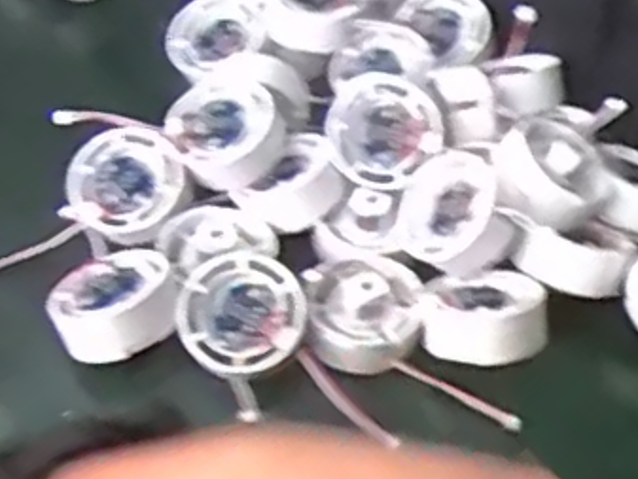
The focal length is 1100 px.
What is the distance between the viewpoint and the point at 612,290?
52.6 cm

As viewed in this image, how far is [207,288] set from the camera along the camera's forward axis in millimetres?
506

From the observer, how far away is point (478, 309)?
0.500 meters

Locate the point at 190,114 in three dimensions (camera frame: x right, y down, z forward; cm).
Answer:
(-6.8, -6.6, 58.2)

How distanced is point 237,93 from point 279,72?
46 mm

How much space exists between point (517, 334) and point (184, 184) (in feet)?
0.600

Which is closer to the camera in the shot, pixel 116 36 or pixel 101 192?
pixel 101 192

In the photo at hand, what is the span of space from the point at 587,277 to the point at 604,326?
0.028 meters

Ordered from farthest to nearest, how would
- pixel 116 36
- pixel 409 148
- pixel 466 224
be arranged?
1. pixel 116 36
2. pixel 409 148
3. pixel 466 224

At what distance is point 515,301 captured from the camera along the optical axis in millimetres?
502

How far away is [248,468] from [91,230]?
24.4cm

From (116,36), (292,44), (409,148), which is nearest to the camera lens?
(409,148)

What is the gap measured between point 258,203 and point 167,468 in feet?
0.728

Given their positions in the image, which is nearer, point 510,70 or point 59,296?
point 59,296

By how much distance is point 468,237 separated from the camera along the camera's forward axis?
0.507m

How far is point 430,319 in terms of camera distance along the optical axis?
1.676ft

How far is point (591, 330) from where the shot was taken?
53.2 centimetres

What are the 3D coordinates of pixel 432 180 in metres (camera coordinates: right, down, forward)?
(0.056, -0.029, 0.539)

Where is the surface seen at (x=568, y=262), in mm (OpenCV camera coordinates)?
(119, 11, 520)

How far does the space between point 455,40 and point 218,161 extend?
0.178 m

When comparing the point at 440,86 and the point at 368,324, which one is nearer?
the point at 368,324

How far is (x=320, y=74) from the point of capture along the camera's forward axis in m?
0.645

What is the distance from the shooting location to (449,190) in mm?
527
